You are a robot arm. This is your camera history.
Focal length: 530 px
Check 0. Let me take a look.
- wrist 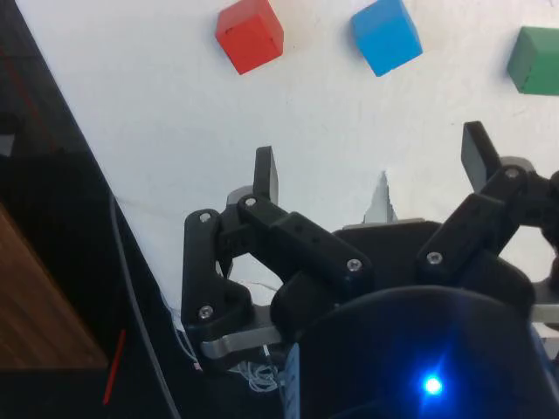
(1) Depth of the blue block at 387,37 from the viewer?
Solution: 50.6 cm.
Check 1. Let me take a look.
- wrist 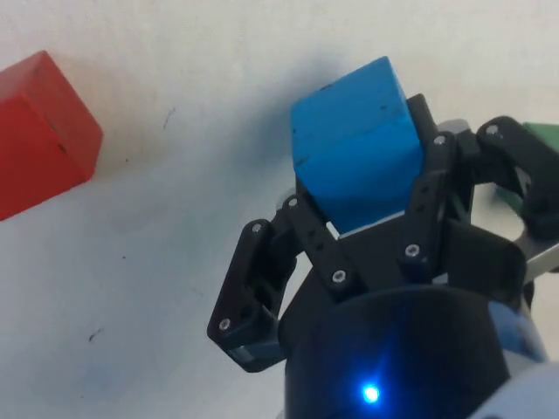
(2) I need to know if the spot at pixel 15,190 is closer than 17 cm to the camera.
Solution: No.
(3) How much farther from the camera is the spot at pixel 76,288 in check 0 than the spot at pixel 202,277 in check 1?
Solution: 99.6 cm.
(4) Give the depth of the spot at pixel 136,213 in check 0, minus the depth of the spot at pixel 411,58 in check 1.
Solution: 48.4 cm.
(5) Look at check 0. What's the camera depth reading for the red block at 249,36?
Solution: 51.0 cm.
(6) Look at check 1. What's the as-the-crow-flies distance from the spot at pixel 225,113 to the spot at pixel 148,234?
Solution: 9.4 cm.
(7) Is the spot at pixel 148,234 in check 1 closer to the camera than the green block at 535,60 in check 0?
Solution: Yes.
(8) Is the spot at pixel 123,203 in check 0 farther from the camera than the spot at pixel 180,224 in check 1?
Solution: Yes.
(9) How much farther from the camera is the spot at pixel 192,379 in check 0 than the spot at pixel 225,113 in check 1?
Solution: 85.9 cm.
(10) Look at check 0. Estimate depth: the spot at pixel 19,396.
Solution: 115.5 cm.
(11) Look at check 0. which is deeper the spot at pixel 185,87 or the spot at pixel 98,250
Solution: The spot at pixel 98,250.
